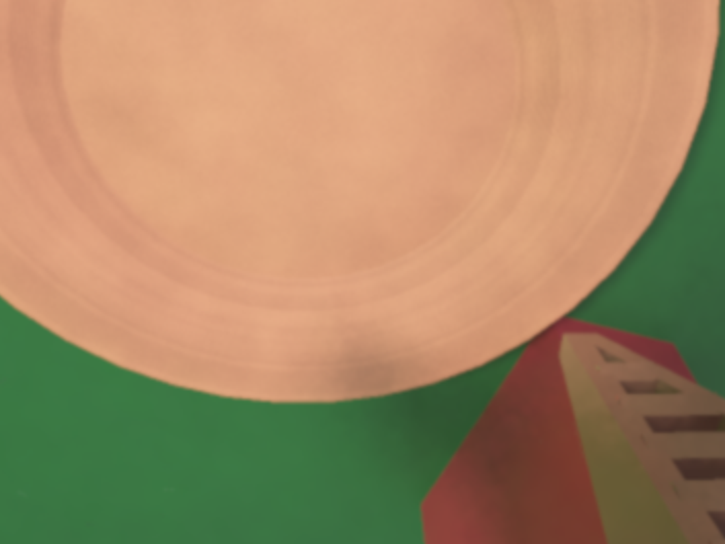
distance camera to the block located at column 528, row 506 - 216 mm
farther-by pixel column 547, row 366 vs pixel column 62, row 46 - 62 mm
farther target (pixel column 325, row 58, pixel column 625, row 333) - Pixel column 625, row 333
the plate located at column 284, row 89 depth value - 170 mm
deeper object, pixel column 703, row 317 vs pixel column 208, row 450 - Pixel column 208, row 450
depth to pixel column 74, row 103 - 172 mm
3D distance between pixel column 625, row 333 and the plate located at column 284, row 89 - 160 mm
